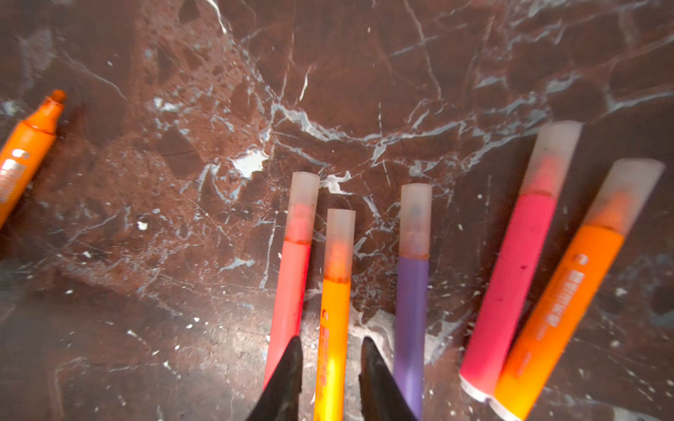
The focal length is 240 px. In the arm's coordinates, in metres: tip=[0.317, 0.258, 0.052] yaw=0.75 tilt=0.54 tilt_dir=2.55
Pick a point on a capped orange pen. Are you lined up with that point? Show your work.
Capped orange pen: at (334, 298)
Spot straight below the gripper: (332, 320)
Error right in the picture ≈ 0.001 m
Error up in the picture ≈ 0.010 m
Picture right, in the arm's axes = (cos(yaw), sin(yaw)) = (cos(0.75), sin(0.75)) = (0.732, 0.682)
Picture up, in the arm's axes = (-sin(yaw), cos(yaw)) = (-0.682, 0.732)
Move = error right * picture right + error up * picture up = 0.001 * (0.732, 0.682) + 0.010 * (-0.682, 0.732) = (-0.006, 0.008) m
Goal = tip + move = (0.317, 0.258) + (-0.006, 0.008) = (0.311, 0.266) m
Length of the move = sqrt((-0.006)^2 + 0.008^2) = 0.010 m
Lined up (within 0.02 m)? 0.010 < 0.02, so yes
